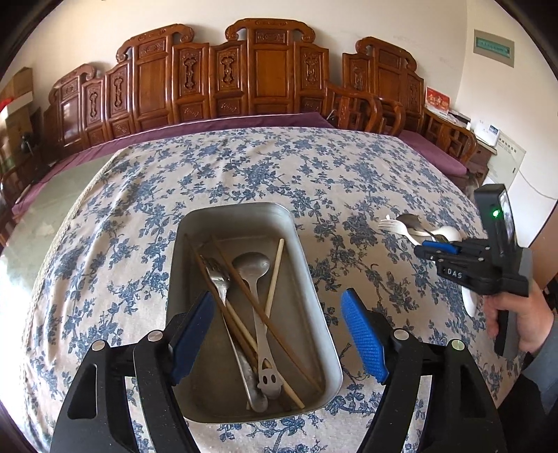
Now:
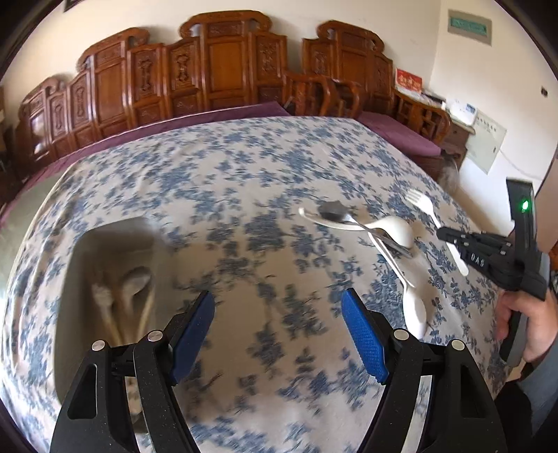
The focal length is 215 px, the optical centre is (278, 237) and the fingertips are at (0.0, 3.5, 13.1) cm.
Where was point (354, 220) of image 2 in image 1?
[421, 227]
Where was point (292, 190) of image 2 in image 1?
[370, 197]
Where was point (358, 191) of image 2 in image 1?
[417, 203]
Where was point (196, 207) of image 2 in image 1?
[294, 203]
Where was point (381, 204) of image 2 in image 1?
[435, 215]
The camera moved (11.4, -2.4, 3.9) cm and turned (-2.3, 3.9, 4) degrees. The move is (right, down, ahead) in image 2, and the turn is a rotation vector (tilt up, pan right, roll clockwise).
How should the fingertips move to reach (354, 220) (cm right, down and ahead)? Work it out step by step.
Match in image 1: (421, 227)
Lens distortion: too large to triangulate
Depth by eye ≈ 28.1 cm
Right of the camera ≈ 10.4 cm
Down from the camera ≈ -2.3 cm
From the fingertips = (right, down, depth) - fingertips = (10.4, -2.3, 28.1) - (0.0, 3.5, 13.1) = (10.4, -5.8, 15.0) cm
If I closed now, would that point be between the fingertips? no
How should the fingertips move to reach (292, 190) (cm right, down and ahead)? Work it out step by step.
Match in image 1: (370, 197)
Lens distortion: too large to triangulate
Depth by eye ≈ 32.6 cm
Right of the camera ≈ 2.1 cm
Down from the camera ≈ -7.3 cm
From the fingertips = (right, down, depth) - fingertips = (2.1, -7.3, 32.6) - (0.0, 3.5, 13.1) = (2.1, -10.8, 19.5) cm
If I closed now, would that point be between the fingertips? no
